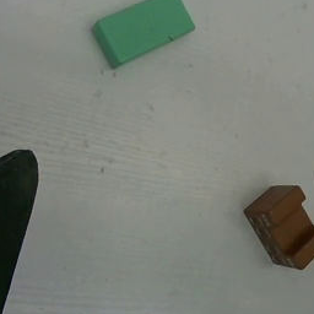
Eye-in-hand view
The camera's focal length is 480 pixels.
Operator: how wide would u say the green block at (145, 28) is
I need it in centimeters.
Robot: Roughly 3.0 cm
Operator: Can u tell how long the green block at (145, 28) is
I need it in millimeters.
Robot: Roughly 62 mm
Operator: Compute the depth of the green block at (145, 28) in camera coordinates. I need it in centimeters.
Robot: Roughly 29.5 cm
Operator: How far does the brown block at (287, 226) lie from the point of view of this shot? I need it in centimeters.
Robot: Roughly 30.4 cm
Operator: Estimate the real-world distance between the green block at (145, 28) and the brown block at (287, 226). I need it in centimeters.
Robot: Roughly 15.3 cm
